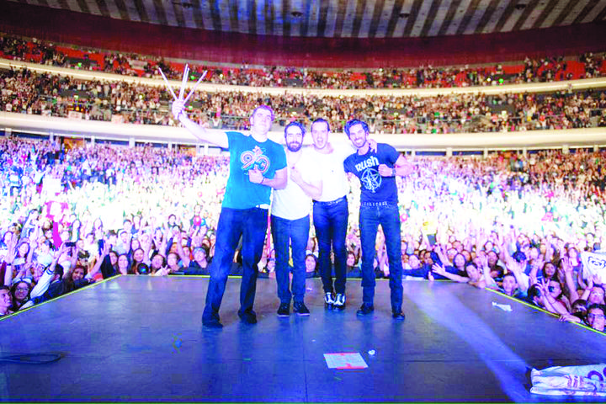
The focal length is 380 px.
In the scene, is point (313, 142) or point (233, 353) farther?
point (313, 142)

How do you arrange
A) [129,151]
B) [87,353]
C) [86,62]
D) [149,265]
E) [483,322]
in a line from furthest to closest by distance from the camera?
[86,62] > [129,151] > [149,265] > [483,322] > [87,353]

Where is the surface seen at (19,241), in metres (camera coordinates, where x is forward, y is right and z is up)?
(5.08, -3.75, -0.53)

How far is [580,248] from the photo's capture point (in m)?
5.96

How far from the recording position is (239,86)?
21.5 metres

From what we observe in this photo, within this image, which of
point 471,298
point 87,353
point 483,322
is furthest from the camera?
point 471,298

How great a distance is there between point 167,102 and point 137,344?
64.9 feet

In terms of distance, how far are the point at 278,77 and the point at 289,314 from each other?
21.1 meters

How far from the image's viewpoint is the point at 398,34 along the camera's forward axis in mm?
23000

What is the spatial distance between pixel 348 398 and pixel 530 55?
25.3 meters

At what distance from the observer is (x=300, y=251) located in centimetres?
307

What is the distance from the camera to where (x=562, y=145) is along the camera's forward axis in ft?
63.8

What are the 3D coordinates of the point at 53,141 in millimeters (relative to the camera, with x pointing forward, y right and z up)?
(18000, -11702, 2822)

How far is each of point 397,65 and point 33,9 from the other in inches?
789

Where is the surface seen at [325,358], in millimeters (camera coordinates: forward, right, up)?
(2107, 122, -857)

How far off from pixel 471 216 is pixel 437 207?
1177 millimetres

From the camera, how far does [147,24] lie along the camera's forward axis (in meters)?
22.0

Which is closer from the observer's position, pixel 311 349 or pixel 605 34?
pixel 311 349

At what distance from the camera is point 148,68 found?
21219mm

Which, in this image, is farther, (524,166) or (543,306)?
(524,166)

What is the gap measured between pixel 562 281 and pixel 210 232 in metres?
5.35

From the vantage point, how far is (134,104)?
1948cm

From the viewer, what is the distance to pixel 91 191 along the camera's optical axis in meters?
10.0
